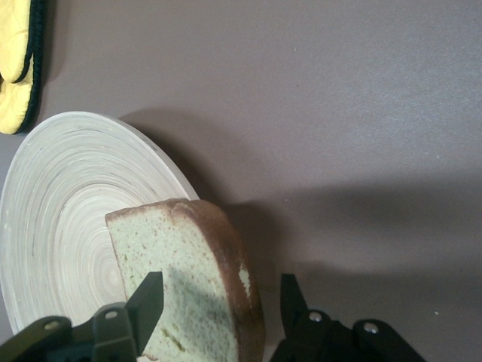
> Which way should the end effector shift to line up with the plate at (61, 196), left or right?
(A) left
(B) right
A
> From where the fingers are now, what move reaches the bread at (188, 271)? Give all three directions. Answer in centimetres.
Left by 1.8 cm, then up by 1.3 cm, then back by 0.7 cm.
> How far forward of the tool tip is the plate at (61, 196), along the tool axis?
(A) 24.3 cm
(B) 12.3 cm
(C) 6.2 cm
B
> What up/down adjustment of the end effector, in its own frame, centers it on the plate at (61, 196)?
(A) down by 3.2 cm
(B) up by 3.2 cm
B
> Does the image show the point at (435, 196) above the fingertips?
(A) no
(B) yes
B
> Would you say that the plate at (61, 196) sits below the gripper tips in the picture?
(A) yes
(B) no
B
